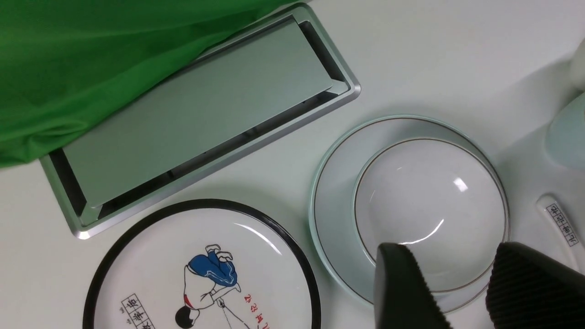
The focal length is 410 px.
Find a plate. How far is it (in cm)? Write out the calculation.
Position in the image: (206, 268)
Opposite edges: (100, 264), (308, 264)
Apparent size = 308 - 100 = 208 px
Actual size: about 16.7 cm
Depth = focal length * actual size / apparent size = 410 * 16.7 / 208 = 32.9 cm
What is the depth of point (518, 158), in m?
0.40
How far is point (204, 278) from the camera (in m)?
0.35
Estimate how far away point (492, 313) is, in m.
0.11
